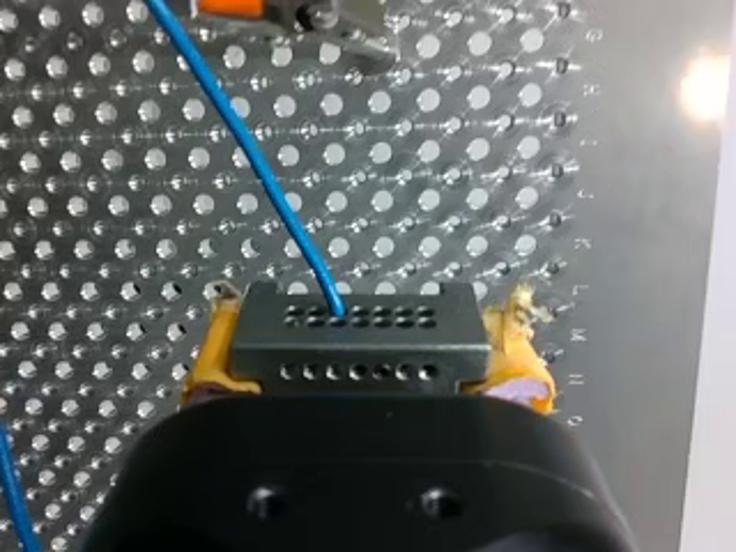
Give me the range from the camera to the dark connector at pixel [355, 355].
12 cm
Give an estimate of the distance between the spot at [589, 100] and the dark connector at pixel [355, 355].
20 cm
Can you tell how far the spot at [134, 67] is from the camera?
30 cm
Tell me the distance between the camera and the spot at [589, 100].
27 cm
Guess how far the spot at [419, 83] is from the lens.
28 cm
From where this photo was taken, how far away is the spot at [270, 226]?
31 cm
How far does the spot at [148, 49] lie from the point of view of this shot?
29 cm
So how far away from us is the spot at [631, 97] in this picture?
27 cm
